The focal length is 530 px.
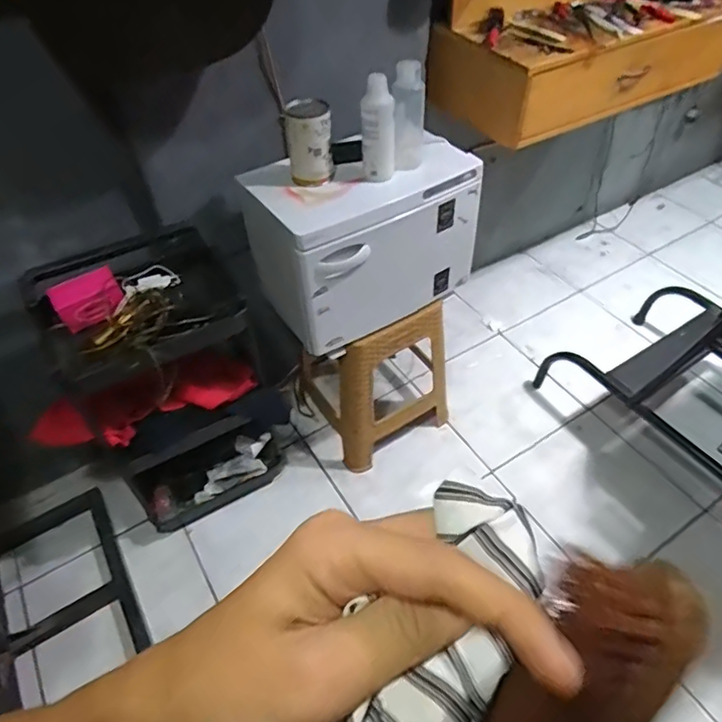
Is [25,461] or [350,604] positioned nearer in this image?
[350,604]

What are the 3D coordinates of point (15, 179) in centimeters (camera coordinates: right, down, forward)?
(-77.4, -40.7, 119.7)

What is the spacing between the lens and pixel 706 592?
4.240ft

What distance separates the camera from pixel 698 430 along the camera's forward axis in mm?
1597

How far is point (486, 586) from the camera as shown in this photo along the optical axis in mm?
152

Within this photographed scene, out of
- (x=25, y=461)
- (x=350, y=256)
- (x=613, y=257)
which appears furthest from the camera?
(x=613, y=257)

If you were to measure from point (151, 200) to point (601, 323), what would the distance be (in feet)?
4.817

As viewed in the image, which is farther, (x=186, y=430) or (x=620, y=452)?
(x=620, y=452)

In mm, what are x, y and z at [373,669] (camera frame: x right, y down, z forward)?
(4, 90, 155)

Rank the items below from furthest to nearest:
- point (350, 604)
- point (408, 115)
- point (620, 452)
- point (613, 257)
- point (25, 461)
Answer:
point (613, 257), point (620, 452), point (25, 461), point (408, 115), point (350, 604)

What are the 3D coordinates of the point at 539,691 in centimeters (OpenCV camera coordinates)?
(5.4, 10.0, 16.1)

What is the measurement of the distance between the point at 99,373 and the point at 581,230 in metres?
2.020

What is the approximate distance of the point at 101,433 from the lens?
1.145m

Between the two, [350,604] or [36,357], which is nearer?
[350,604]

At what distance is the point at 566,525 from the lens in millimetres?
1464

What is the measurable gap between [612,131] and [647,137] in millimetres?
207

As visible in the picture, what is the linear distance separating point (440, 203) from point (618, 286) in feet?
4.315

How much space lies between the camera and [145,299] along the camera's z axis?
43.91 inches

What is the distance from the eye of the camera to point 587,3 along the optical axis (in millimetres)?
1396

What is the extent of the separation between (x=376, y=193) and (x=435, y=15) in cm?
54.7

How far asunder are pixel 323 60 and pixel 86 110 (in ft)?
1.793

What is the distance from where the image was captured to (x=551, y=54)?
1162 mm

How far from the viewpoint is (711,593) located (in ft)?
4.251
